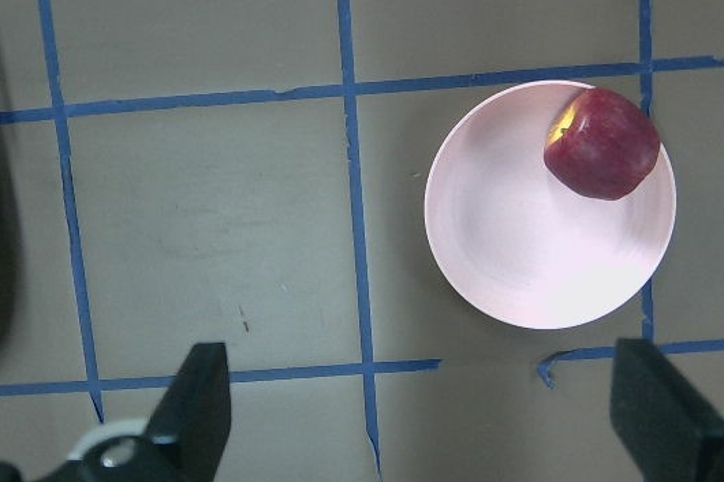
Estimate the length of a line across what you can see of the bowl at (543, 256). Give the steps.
Actual size: about 19.6 cm
Edges: (453, 127), (639, 288)
Size in the image = sqrt((639 - 453)^2 + (288 - 127)^2) = 246 px
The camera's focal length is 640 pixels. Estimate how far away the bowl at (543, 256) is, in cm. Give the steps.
Depth = focal length * actual size / size in the image = 640 * 19.6 / 246 = 51.0 cm
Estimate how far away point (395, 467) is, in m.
0.560
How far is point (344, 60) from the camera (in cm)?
51.4
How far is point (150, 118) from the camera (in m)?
0.521
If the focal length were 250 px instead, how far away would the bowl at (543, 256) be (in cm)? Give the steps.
Depth = focal length * actual size / size in the image = 250 * 19.6 / 246 = 19.9 cm
